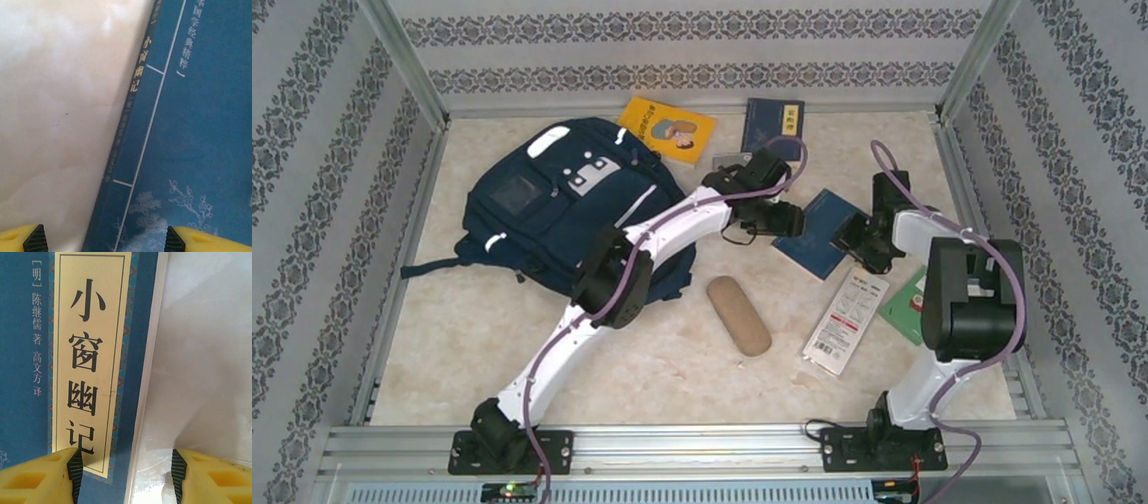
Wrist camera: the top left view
Question: Which way is the navy blue pale-labelled book located at (203, 137) from the gripper, left or right?
1: left
2: right
Answer: 2

Question: How far forward of the tool tip is the navy blue pale-labelled book located at (203, 137), along the tool axis?
1: 3.8 centimetres
2: 10.8 centimetres
3: 6.4 centimetres
Answer: 1

Question: In the gripper frame, how far must I translate up or down so I'm aligned with the navy blue pale-labelled book located at (203, 137)?
1: up by 2.4 centimetres
2: down by 2.4 centimetres
Answer: 1

